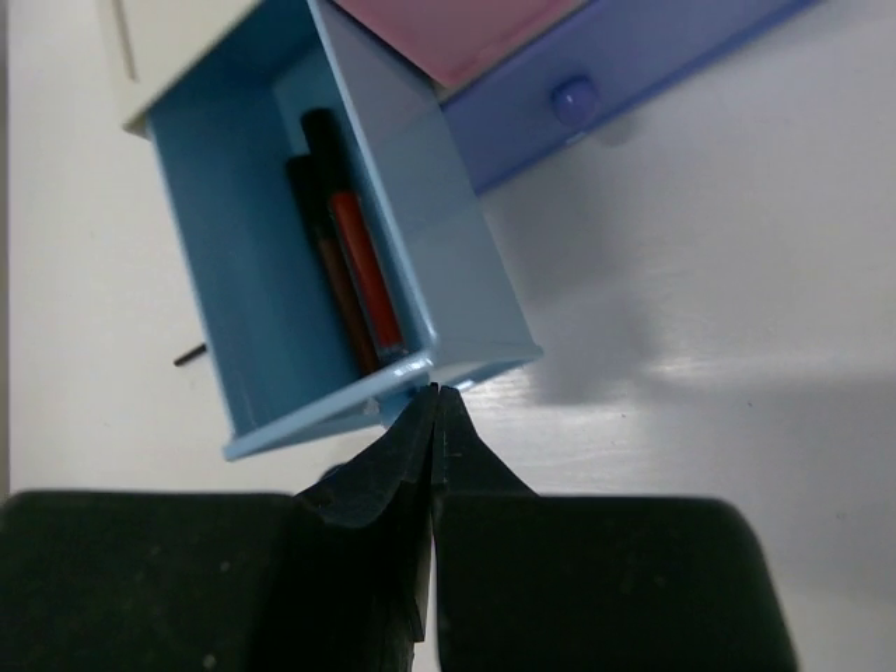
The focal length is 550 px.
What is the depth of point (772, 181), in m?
0.224
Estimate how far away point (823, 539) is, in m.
0.209
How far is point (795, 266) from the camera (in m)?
0.219
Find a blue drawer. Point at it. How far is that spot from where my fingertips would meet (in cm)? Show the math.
Where the fingertips would meet: pixel (438, 402), depth ≈ 14.9 cm
Blue drawer: pixel (226, 132), depth ≈ 19.4 cm
Forward = object depth − fingertip depth = 19.4 − 14.9 = 4.5 cm
Right of the fingertips ≈ -7.7 cm
Down from the fingertips ≈ -9.0 cm
Straight-line distance = √(forward² + right² + down²) = √(4.5² + (-7.7)² + (-9.0)²) = 12.7 cm
